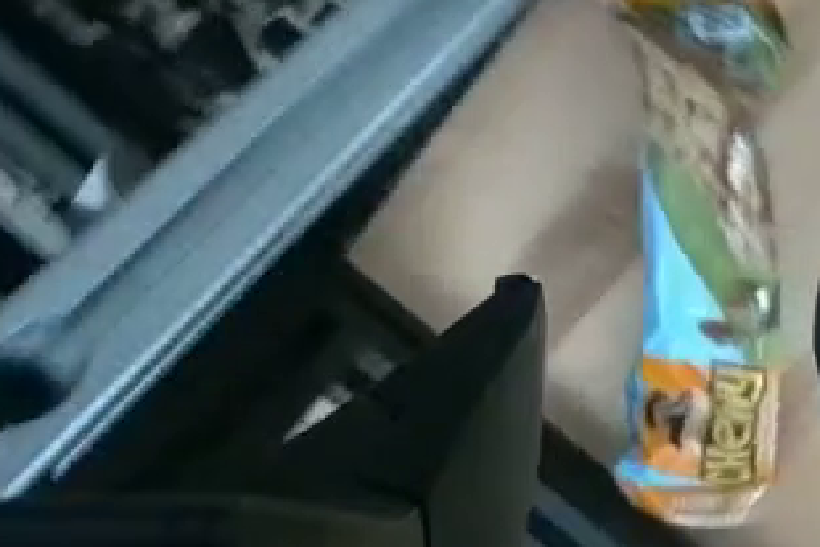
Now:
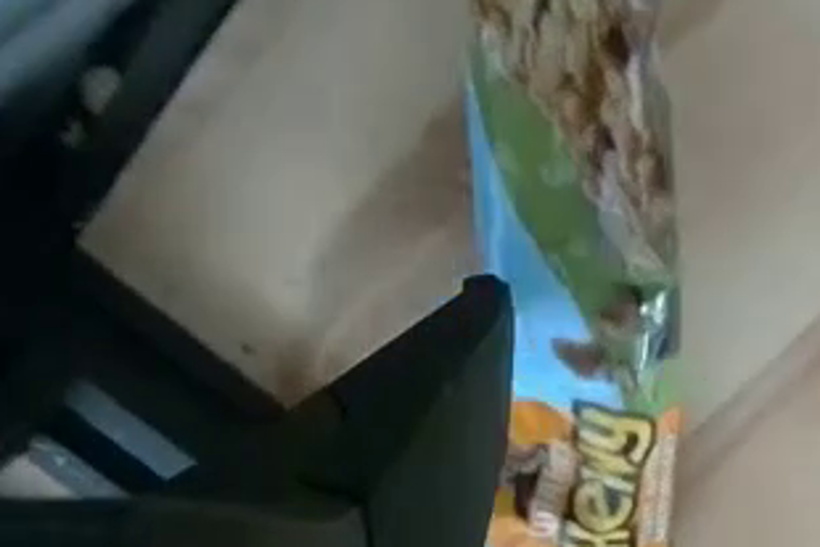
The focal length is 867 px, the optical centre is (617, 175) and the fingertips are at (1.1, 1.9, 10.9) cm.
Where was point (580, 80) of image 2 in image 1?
[715, 154]
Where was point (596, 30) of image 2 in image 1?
[723, 123]
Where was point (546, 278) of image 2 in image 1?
[693, 279]
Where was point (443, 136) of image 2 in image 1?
[601, 181]
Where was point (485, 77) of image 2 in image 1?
[653, 153]
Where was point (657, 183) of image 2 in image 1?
[762, 215]
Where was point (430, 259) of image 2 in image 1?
[591, 264]
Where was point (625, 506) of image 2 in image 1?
[747, 432]
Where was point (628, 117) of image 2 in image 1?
[743, 173]
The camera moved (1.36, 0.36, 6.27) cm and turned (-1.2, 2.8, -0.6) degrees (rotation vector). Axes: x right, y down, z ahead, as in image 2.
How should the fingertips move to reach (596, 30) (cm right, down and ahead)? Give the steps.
In image 1: (723, 123)
Lens distortion: small
Corrected for the turn = (723, 123) rotated by (1.2, -2.8, 0.6) degrees = (681, 106)
Disparity in x = 681 - 596 = 85 px
Pixels from centre = 681 - 617 = 64 px
Depth = (focal length × move right - pixels from centre × move ahead) / disparity = (867 × 1.36 - 64 × 6.27) / 85 = (1179.12 - 401.28) / 85 = 777.84 / 85 = 9.2 cm
Right of the camera = (x - centre x) × depth / focal length = (596 - 617) × 9.2 / 867 = -0.2 cm
Down from the camera = (y - centre y) × depth / focal length = (30 - 175) × 9.2 / 867 = -1.5 cm
From the fingertips = (right, down, depth) - fingertips = (-0.2, -1.5, 9.2) - (1.1, 1.9, 10.9) = (-1.3, -3.4, -1.7) cm
Would closing now pinch that exact spot? no
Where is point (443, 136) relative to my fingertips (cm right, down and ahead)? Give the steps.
In image 1: (601, 181)
Lens distortion: small
Corrected for the turn = (601, 181) rotated by (1.2, -2.8, 0.6) degrees = (559, 162)
Disparity in x = 559 - 443 = 116 px
Pixels from centre = 559 - 617 = -58 px
Depth = (focal length × move right - pixels from centre × move ahead) / disparity = (867 × 1.36 - (-58) × 6.27) / 116 = (1179.12 - (-363.66)) / 116 = 1542.78 / 116 = 13.3 cm
Right of the camera = (x - centre x) × depth / focal length = (443 - 617) × 13.3 / 867 = -2.7 cm
Down from the camera = (y - centre y) × depth / focal length = (136 - 175) × 13.3 / 867 = -0.6 cm
From the fingertips = (right, down, depth) - fingertips = (-2.7, -0.6, 13.3) - (1.1, 1.9, 10.9) = (-3.8, -2.5, 2.4) cm
Would closing now pinch that exact spot? no
